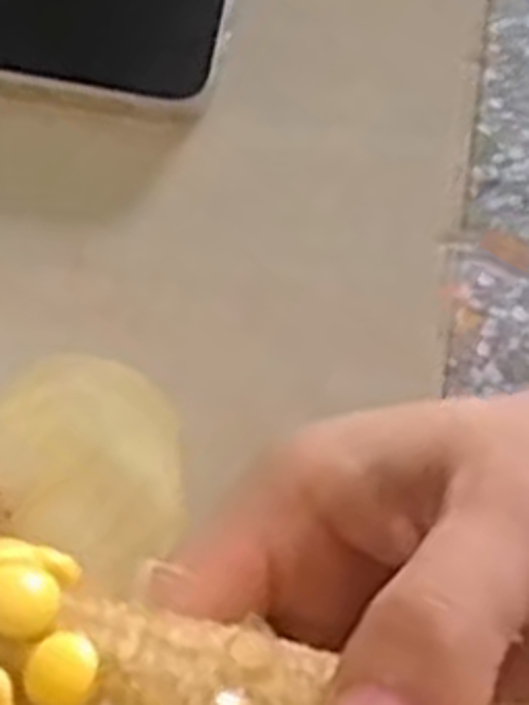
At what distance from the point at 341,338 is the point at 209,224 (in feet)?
0.150

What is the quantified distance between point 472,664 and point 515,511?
0.090 feet

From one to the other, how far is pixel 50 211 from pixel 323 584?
6.12 inches

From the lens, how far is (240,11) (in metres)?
0.369

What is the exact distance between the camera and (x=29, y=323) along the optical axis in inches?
13.77

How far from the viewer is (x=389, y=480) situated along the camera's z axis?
0.236 metres

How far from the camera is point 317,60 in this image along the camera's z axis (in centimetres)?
37.6

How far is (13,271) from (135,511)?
0.074 m

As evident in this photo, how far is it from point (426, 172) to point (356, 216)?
0.078 ft

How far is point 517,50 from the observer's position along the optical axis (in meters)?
1.118

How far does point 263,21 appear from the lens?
1.220ft

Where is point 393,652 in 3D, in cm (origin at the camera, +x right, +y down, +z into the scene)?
(1.8, 4.2, 20.2)

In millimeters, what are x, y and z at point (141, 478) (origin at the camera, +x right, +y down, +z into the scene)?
(-29, 29, 324)

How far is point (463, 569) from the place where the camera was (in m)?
0.209

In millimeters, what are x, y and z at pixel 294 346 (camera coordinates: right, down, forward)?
(7, -2, 353)

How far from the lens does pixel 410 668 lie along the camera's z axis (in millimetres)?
200

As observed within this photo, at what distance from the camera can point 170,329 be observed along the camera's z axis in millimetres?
353
